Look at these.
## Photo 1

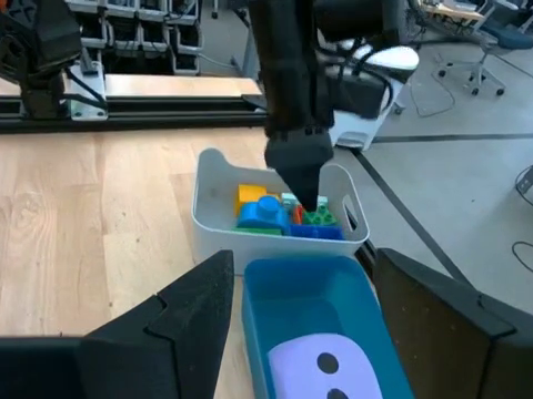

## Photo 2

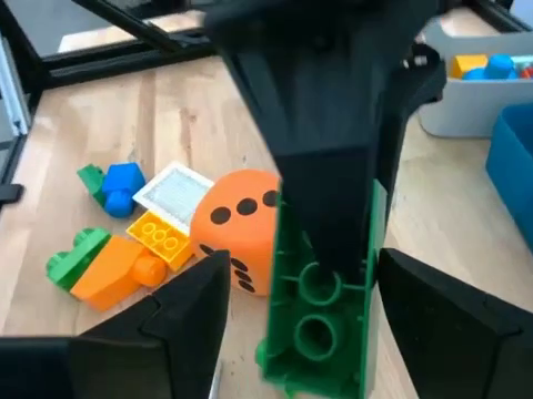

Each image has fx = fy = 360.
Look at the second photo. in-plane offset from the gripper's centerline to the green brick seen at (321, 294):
6 mm right, 9 mm down
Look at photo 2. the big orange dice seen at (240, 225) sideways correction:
32 mm left
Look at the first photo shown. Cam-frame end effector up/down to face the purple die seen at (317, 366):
down
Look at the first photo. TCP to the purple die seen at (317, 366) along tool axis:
113 mm
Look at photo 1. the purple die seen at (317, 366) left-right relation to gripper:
right
